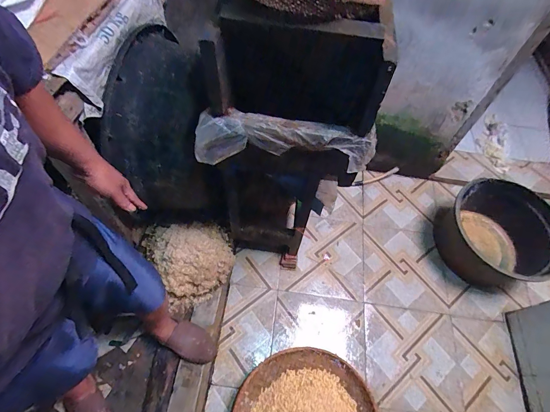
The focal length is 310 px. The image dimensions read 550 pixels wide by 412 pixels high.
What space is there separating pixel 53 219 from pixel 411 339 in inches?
58.07

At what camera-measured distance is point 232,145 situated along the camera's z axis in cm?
73.0

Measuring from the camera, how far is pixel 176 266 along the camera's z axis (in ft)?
3.955

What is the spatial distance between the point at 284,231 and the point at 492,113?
1.784 metres

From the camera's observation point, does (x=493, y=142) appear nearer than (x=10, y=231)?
No

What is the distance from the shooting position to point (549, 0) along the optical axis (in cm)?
100.9

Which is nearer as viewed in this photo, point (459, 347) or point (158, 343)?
point (158, 343)

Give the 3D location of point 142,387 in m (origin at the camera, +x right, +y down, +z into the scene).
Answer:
(-0.473, 0.650, 1.103)

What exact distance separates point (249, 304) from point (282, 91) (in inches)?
37.69

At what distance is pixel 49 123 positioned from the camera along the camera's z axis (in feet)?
1.537

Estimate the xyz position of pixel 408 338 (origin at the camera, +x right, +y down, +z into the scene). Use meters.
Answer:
(0.604, 0.599, 1.393)

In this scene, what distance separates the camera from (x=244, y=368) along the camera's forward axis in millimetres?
1251

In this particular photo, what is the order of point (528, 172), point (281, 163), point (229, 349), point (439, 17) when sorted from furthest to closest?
point (528, 172), point (229, 349), point (439, 17), point (281, 163)

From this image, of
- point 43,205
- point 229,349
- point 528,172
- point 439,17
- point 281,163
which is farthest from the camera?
point 528,172

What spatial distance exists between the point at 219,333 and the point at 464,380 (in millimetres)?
1069

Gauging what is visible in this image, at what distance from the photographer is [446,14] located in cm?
106.6

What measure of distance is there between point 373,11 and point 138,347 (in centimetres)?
126.8

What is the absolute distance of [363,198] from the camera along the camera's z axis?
1.685 m

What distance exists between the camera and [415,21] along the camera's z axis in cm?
110.2

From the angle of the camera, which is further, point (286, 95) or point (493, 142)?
point (493, 142)

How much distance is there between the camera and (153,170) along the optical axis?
3.171ft

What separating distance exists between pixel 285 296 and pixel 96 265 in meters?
0.966

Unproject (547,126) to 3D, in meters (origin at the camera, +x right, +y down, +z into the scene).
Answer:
(1.682, -0.489, 1.906)
